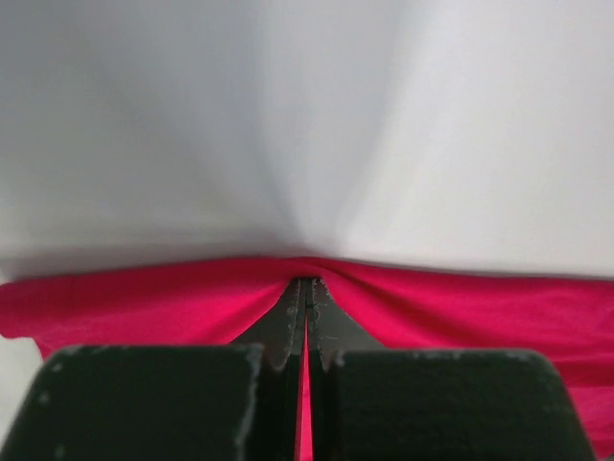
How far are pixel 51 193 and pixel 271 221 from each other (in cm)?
6.6

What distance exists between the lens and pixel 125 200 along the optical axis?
115 millimetres

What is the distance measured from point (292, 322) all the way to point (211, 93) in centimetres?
6.1

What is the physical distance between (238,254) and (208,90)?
65 millimetres

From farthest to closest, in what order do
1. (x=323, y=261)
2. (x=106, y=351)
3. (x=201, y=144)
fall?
(x=323, y=261) → (x=201, y=144) → (x=106, y=351)

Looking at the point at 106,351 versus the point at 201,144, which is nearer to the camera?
the point at 106,351

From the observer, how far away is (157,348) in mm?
34

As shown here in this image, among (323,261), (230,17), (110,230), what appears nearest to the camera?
(230,17)

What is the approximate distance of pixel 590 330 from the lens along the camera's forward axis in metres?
0.19

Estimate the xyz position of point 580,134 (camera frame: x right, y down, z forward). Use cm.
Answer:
(8.9, -3.0, 11.9)

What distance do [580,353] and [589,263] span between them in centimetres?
6.2

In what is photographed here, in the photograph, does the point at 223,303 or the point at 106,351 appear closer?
the point at 106,351

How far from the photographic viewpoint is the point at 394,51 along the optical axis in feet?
0.30

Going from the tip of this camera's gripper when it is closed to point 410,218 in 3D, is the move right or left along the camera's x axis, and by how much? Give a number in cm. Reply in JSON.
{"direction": "right", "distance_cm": 4.0}

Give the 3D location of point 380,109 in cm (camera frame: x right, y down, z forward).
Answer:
(2.0, -3.3, 10.3)

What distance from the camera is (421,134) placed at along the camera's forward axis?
0.11 meters

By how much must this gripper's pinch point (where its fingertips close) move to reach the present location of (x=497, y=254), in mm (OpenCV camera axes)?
(85, -7, 12)

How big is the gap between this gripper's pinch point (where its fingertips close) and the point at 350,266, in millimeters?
20

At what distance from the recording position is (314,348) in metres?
0.07

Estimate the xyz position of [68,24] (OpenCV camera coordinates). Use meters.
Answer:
(-0.052, -0.044, 0.081)

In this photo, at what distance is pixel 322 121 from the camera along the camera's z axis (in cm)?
10.4

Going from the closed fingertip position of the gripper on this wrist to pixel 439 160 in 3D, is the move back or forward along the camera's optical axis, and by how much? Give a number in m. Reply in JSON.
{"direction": "back", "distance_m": 0.030}

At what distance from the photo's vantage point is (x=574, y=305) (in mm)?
183

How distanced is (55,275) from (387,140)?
12.8 cm

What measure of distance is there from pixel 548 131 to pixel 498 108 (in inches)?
0.87

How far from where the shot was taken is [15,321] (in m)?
0.14
